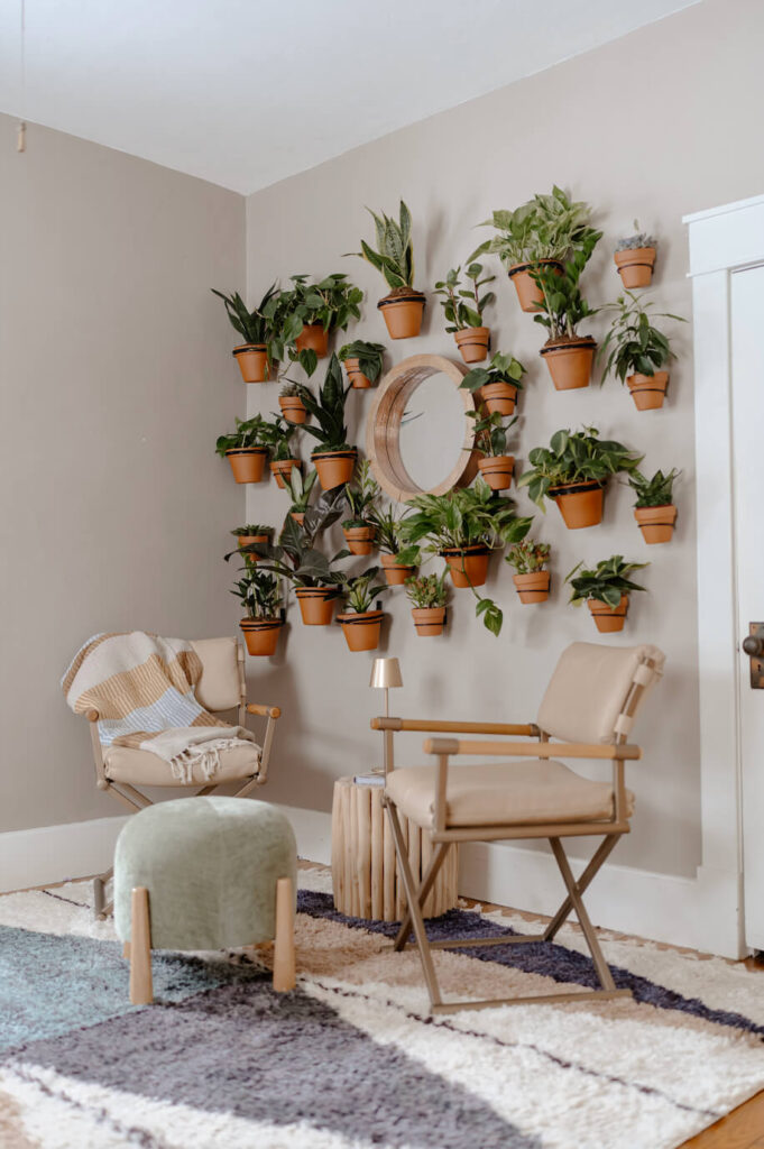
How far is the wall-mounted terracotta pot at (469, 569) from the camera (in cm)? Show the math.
Edge pixels: (441, 554), (491, 554)
True span: about 16.6 cm
Span in the image = 491 - 441 = 50 px
Focal length: about 1030 px
Depth = focal length * true span / span in the image = 1030 * 16.6 / 50 = 342.0 cm
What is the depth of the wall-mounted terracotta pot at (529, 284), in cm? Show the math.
Edge pixels: (509, 270), (560, 270)
True span: about 16.0 cm
Span in the image = 560 - 509 = 51 px
Depth = focal length * true span / span in the image = 1030 * 16.0 / 51 = 323.1 cm
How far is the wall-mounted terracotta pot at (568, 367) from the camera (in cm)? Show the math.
Edge pixels: (539, 352), (596, 351)
True span: about 17.2 cm
Span in the image = sqrt((596 - 539)^2 + (352 - 351)^2) = 57 px
Depth = focal length * true span / span in the image = 1030 * 17.2 / 57 = 310.8 cm
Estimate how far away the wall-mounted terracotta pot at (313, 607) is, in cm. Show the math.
Edge pixels: (295, 595), (337, 595)
True span: about 16.1 cm
Span in the image = 337 - 295 = 42 px
Depth = focal length * true span / span in the image = 1030 * 16.1 / 42 = 394.8 cm
